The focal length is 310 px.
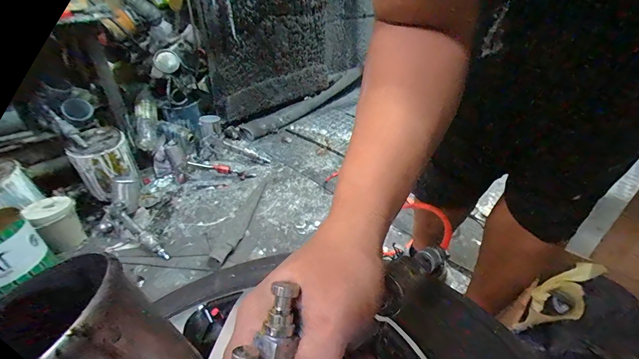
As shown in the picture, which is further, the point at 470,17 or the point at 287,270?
the point at 470,17

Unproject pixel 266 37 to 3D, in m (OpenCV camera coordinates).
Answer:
(-0.235, -0.633, 1.402)

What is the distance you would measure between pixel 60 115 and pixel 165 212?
44.1cm

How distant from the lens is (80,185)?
1112 mm

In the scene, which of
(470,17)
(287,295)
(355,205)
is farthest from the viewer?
(470,17)

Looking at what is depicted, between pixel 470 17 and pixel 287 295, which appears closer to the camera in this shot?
pixel 287 295

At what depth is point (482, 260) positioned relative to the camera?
0.594 m

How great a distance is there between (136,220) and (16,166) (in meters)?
0.340

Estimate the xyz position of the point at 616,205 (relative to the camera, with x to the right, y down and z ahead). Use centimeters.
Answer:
(51.6, 4.6, 54.6)

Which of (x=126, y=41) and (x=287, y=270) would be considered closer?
(x=287, y=270)

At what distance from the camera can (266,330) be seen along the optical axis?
165 mm

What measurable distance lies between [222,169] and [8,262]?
630 millimetres

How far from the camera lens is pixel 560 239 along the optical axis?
18.96 inches

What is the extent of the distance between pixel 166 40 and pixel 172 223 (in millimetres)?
750

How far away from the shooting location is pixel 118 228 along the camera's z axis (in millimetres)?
968

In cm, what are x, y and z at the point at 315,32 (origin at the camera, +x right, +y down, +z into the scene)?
(-2.0, -75.4, 160.9)

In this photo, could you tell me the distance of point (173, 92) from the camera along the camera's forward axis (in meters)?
1.237

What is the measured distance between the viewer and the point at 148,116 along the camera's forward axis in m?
1.202

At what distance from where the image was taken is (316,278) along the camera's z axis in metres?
0.176

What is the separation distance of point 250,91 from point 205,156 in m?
0.395

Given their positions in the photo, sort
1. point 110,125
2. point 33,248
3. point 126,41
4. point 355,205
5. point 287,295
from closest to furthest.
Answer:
1. point 287,295
2. point 355,205
3. point 33,248
4. point 110,125
5. point 126,41

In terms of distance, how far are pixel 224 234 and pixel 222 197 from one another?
18.5 cm

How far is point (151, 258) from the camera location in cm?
87.7
